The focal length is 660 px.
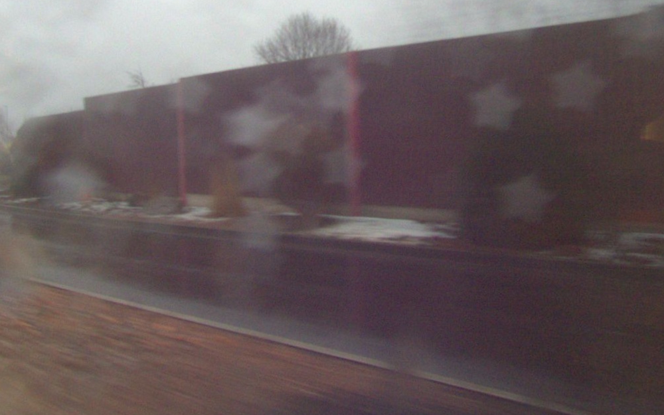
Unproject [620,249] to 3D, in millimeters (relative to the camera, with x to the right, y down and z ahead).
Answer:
(3724, 519, 8881)

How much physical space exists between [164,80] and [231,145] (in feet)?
11.0

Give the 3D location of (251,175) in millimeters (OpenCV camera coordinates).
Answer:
(-1554, -601, 12615)

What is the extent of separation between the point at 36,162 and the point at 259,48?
41599 millimetres

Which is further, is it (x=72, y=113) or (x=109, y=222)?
(x=72, y=113)

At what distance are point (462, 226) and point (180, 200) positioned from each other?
911 cm

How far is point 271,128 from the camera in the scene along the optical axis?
14847 mm

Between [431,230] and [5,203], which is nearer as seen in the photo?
[431,230]

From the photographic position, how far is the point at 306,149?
12037mm

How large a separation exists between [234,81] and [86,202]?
25.0ft

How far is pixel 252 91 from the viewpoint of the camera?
15083 mm

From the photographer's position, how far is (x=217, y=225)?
42.8ft

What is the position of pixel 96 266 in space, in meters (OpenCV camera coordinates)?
(-7.45, 1.81, 20.80)

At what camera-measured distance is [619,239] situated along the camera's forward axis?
913 centimetres

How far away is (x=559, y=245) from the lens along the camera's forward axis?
29.4 ft

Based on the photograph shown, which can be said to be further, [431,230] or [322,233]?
[322,233]

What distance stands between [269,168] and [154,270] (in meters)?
7.48

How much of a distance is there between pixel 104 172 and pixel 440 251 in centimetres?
1426

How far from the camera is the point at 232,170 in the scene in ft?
45.5

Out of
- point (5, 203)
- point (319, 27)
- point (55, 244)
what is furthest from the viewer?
point (319, 27)

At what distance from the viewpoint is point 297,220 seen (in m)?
13.4

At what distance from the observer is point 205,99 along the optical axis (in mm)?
16368

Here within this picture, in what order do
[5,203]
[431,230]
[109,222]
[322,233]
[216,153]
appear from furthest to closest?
[5,203]
[216,153]
[109,222]
[322,233]
[431,230]
